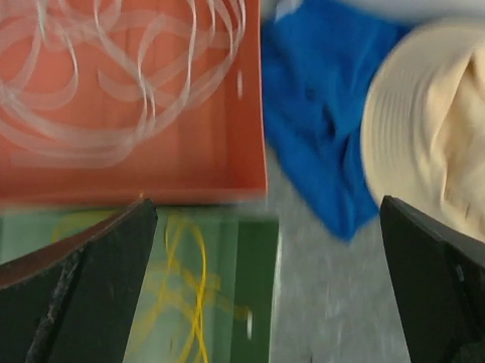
fingertips to the blue cloth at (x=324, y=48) along approach axis - 0.237 m
the blue cloth left-right relation to gripper - right
hand lateral shift for the green tray at (x=241, y=242) - 0.024 m left
fingertip-to-orange tray at (x=206, y=159) distance - 0.196 m
